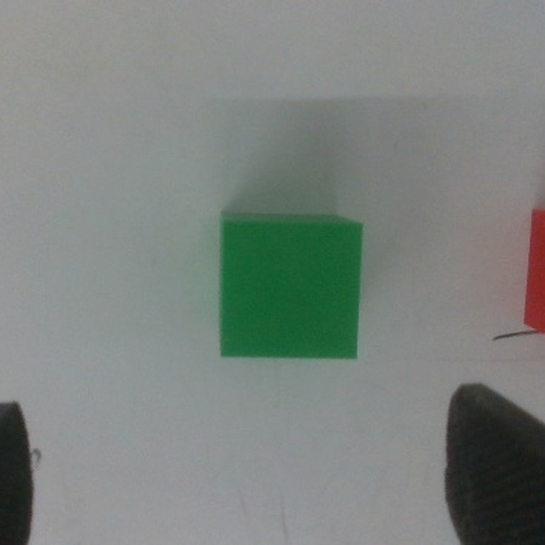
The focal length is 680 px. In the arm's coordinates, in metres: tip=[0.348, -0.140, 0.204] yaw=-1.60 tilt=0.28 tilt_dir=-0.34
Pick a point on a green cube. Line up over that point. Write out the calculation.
Green cube: at (291, 255)
Spot straight below the gripper: (199, 307)
Gap right in the picture ≈ 0.030 m
Gap up in the picture ≈ 0.025 m
Picture right, in the arm's axes = (cos(yaw), sin(yaw)) = (cos(-1.60), sin(-1.60)) = (-0.029, -1.000)
Picture up, in the arm's axes = (-sin(yaw), cos(yaw)) = (1.000, -0.029)
Move = gap right * picture right + gap up * picture up = 0.030 * (-0.029, -1.000) + 0.025 * (1.000, -0.029) = (0.024, -0.031) m
New position = tip + move = (0.348, -0.140) + (0.024, -0.031) = (0.372, -0.171) m
Distance to move = sqrt(0.024^2 + (-0.031)^2) = 0.039 m
Lined up to begin with (within 0.02 m)? 0.039 >= 0.02, so no
